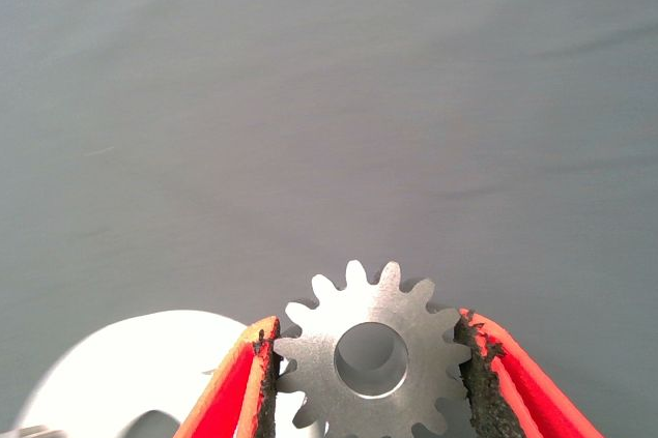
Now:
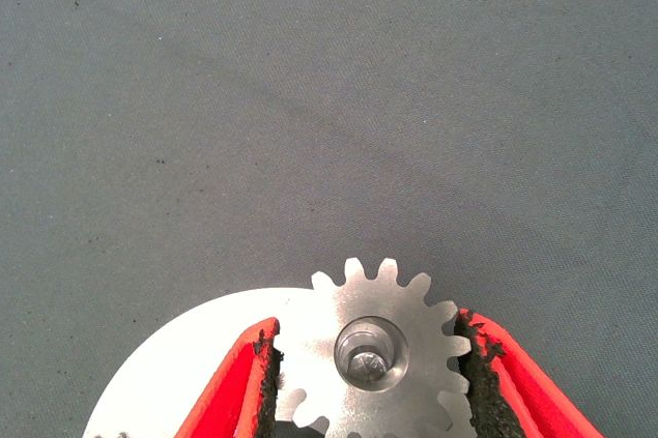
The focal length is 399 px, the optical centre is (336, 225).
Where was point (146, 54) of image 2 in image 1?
[95, 160]
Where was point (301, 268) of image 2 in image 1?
[183, 292]
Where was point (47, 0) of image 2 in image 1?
[37, 132]
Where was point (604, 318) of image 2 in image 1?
hidden
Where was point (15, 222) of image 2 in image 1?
[4, 273]
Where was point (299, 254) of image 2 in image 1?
[183, 282]
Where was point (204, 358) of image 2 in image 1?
[115, 354]
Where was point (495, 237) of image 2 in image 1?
[317, 263]
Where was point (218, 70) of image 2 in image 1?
[139, 167]
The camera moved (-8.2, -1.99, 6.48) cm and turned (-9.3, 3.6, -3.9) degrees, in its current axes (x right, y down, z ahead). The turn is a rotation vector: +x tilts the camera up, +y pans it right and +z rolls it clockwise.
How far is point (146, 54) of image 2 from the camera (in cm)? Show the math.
Match in image 1: (95, 160)
Lens distortion: small
With the camera's turn undone = (95, 160) rotated by (9.3, -3.6, 3.9) degrees = (55, 68)
Parallax in x = 55 - 146 = -91 px
Pixels from centre = 55 - 336 = -281 px
Depth = (focal length * move right - pixels from centre * move ahead) / parallax = (399 * (-8.2) - (-281) * 6.48) / (-91) = (-3271.8 - (-1820.88)) / (-91) = -1450.92 / (-91) = 15.9 cm
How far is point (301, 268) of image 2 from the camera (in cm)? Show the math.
Match in image 1: (183, 292)
Lens distortion: small
With the camera's turn undone = (183, 292) rotated by (9.3, -3.6, 3.9) degrees = (153, 216)
Parallax in x = 153 - 301 = -148 px
Pixels from centre = 153 - 336 = -183 px
Depth = (focal length * move right - pixels from centre * move ahead) / parallax = (399 * (-8.2) - (-183) * 6.48) / (-148) = (-3271.8 - (-1185.84)) / (-148) = -2085.96 / (-148) = 14.1 cm
